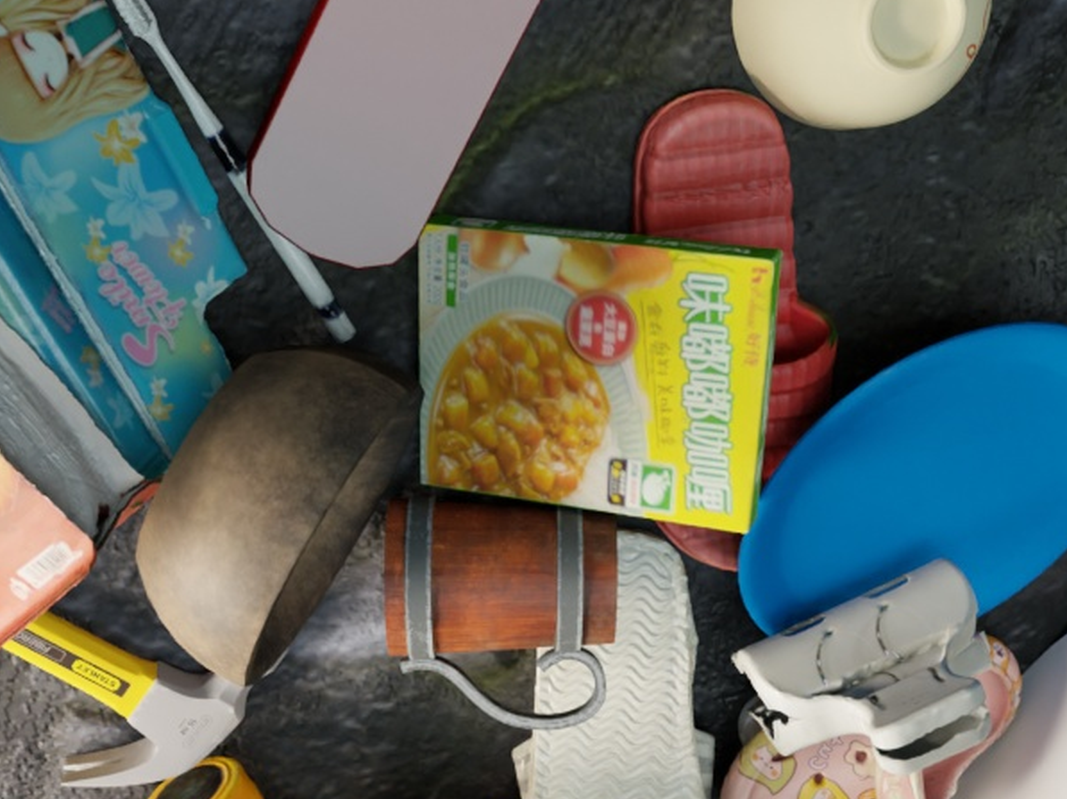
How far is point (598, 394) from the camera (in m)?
0.760
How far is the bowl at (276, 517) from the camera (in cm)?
75.0
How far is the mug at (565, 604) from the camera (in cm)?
81.7
